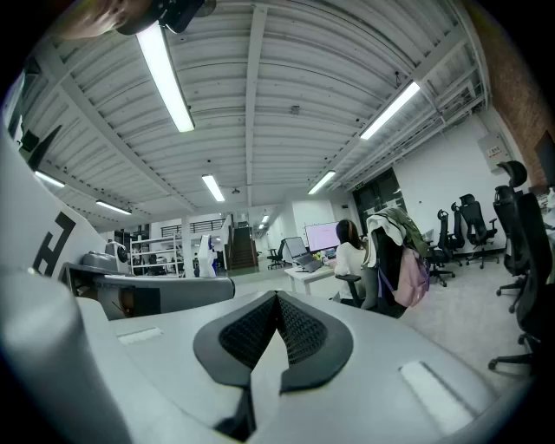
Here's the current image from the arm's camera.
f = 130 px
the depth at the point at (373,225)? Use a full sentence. The point at (373,225) appears at a camera distance of 780 millimeters.
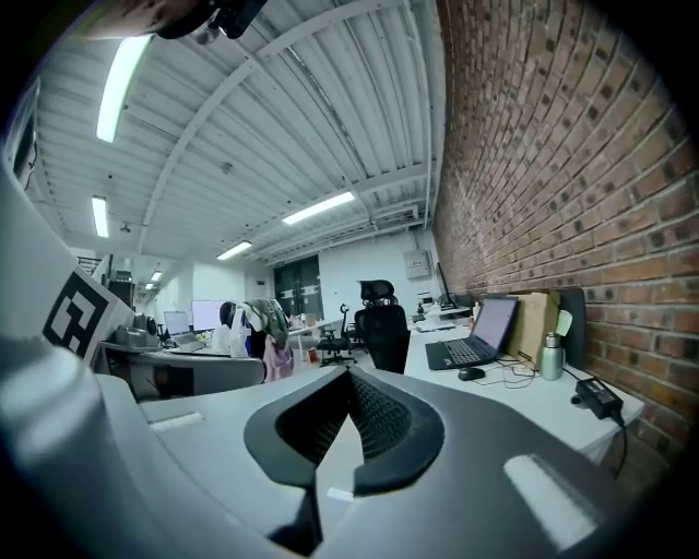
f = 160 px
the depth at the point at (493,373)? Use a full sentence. The point at (493,373) appears at a camera distance of 390 millimeters.
